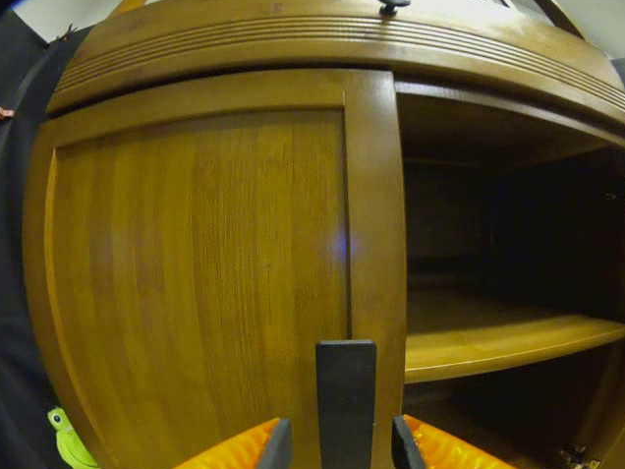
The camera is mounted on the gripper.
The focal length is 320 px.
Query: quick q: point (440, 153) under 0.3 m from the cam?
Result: No
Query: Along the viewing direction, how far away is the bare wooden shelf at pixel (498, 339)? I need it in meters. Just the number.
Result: 0.210
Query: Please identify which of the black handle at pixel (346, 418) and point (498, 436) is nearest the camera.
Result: black handle at pixel (346, 418)
